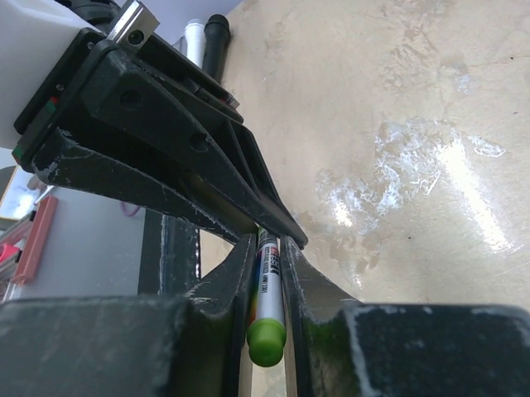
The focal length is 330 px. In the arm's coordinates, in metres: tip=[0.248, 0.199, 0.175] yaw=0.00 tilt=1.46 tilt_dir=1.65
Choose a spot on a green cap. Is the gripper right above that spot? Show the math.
Green cap: at (266, 335)
Where the gripper would land: (268, 242)
Error right in the picture ≈ 0.027 m
Error up in the picture ≈ -0.049 m
Picture right, in the arm's axes = (cos(yaw), sin(yaw)) = (cos(0.00), sin(0.00)) = (1.000, 0.000)
Picture up, in the arm's axes = (-sin(yaw), cos(yaw)) = (0.000, 1.000)
Move = error right * picture right + error up * picture up = 0.027 * (1.000, 0.000) + (-0.049) * (0.000, 1.000) = (0.027, -0.049) m
Target = tip + move = (0.248, 0.199) + (0.027, -0.049) = (0.275, 0.150) m
Length of the move = sqrt(0.027^2 + (-0.049)^2) = 0.056 m
Lined up (within 0.02 m)? 0.056 >= 0.02, so no
